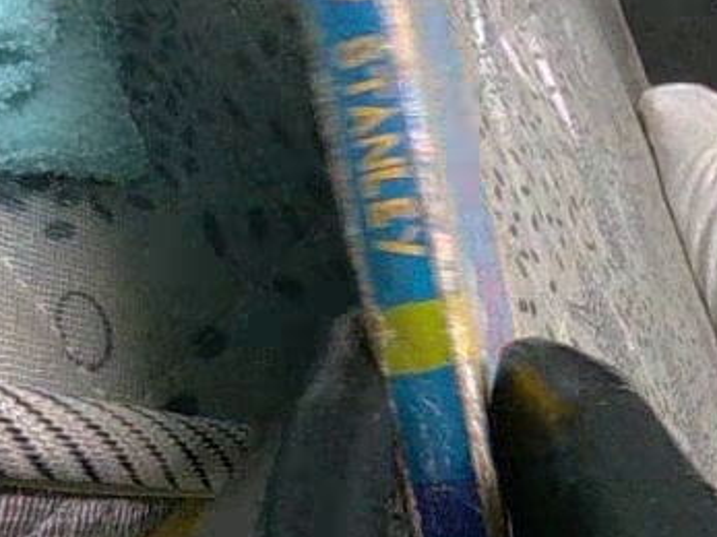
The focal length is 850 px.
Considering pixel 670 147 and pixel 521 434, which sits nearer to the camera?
pixel 521 434

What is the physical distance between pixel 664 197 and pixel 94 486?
0.92 metres

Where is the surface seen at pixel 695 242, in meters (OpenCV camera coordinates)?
(0.366, -0.027, 0.904)

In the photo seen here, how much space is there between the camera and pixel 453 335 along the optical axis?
0.259ft

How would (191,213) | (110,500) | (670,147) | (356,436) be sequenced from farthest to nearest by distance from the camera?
(670,147) > (191,213) > (110,500) > (356,436)

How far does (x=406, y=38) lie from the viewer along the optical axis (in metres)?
0.08

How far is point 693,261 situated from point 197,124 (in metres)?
0.84

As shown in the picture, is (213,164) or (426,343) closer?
(426,343)

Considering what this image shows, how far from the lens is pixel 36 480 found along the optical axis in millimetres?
86

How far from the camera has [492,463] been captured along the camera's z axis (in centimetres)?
8.0

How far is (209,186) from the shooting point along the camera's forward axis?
0.15 meters

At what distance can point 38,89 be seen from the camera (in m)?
0.12

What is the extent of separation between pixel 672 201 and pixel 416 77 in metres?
0.93

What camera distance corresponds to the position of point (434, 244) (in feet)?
0.26

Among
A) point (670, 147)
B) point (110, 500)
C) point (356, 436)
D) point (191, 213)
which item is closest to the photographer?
point (356, 436)

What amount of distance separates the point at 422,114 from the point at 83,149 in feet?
0.20

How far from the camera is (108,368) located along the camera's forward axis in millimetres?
112

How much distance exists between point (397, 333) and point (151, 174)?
0.236 feet

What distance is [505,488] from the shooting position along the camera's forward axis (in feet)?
0.27

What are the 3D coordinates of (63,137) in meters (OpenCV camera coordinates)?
(-0.040, -0.018, 0.116)

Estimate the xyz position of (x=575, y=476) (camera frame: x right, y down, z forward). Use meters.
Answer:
(0.018, 0.017, 0.068)
